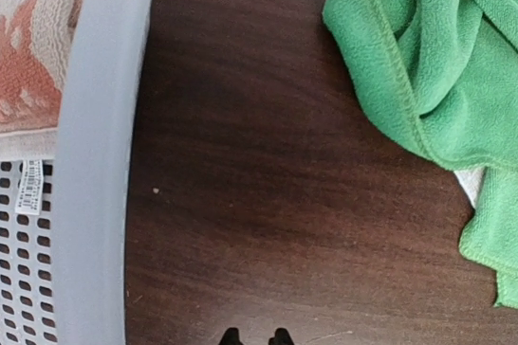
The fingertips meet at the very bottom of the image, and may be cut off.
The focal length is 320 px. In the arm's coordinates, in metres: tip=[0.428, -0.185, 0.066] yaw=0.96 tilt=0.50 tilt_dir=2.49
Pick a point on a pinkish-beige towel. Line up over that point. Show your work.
Pinkish-beige towel: pixel (8, 29)
Going straight down, the gripper lands at: (254, 294)
Gap right in the image: about -0.096 m
Gap up in the image: about 0.110 m
Image right, in the arm's axes = (cos(yaw), sin(yaw)) = (cos(0.96), sin(0.96)) = (0.574, 0.819)
Image up, in the arm's axes = (-sin(yaw), cos(yaw)) = (-0.819, 0.574)
Move = gap right * image right + gap up * image up = -0.096 * (0.574, 0.819) + 0.110 * (-0.819, 0.574) = (-0.145, -0.015) m
Goal = tip + move = (0.428, -0.185) + (-0.145, -0.015) = (0.283, -0.200) m
Length of the move = sqrt((-0.145)^2 + (-0.015)^2) = 0.146 m
Lined up already (within 0.02 m)? 0.146 >= 0.02, so no
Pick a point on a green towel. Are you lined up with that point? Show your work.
Green towel: pixel (441, 32)
Going straight down, the gripper lands at: (254, 294)
Gap right in the image: about 0.084 m
Gap up in the image: about 0.120 m
Image right, in the arm's axes = (cos(yaw), sin(yaw)) = (cos(0.96), sin(0.96)) = (0.574, 0.819)
Image up, in the arm's axes = (-sin(yaw), cos(yaw)) = (-0.819, 0.574)
Move = gap right * image right + gap up * image up = 0.084 * (0.574, 0.819) + 0.120 * (-0.819, 0.574) = (-0.050, 0.138) m
Goal = tip + move = (0.428, -0.185) + (-0.050, 0.138) = (0.378, -0.047) m
Length of the move = sqrt((-0.050)^2 + 0.138^2) = 0.147 m
Lined up (within 0.02 m)? 0.147 >= 0.02, so no
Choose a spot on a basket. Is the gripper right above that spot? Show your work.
Basket: pixel (32, 302)
Going straight down, the gripper lands at: (254, 294)
Gap right in the image: about -0.125 m
Gap up in the image: about -0.015 m
Image right, in the arm's axes = (cos(yaw), sin(yaw)) = (cos(0.96), sin(0.96)) = (0.574, 0.819)
Image up, in the arm's axes = (-sin(yaw), cos(yaw)) = (-0.819, 0.574)
Move = gap right * image right + gap up * image up = -0.125 * (0.574, 0.819) + (-0.015) * (-0.819, 0.574) = (-0.059, -0.111) m
Goal = tip + move = (0.428, -0.185) + (-0.059, -0.111) = (0.369, -0.296) m
Length of the move = sqrt((-0.059)^2 + (-0.111)^2) = 0.126 m
Lined up (within 0.02 m)? 0.126 >= 0.02, so no
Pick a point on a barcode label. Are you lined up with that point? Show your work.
Barcode label: pixel (32, 176)
Going straight down, the gripper lands at: (254, 294)
Gap right in the image: about -0.119 m
Gap up in the image: about 0.057 m
Image right, in the arm's axes = (cos(yaw), sin(yaw)) = (cos(0.96), sin(0.96)) = (0.574, 0.819)
Image up, in the arm's axes = (-sin(yaw), cos(yaw)) = (-0.819, 0.574)
Move = gap right * image right + gap up * image up = -0.119 * (0.574, 0.819) + 0.057 * (-0.819, 0.574) = (-0.115, -0.065) m
Goal = tip + move = (0.428, -0.185) + (-0.115, -0.065) = (0.313, -0.250) m
Length of the move = sqrt((-0.115)^2 + (-0.065)^2) = 0.132 m
Lined up (within 0.02 m)? 0.132 >= 0.02, so no
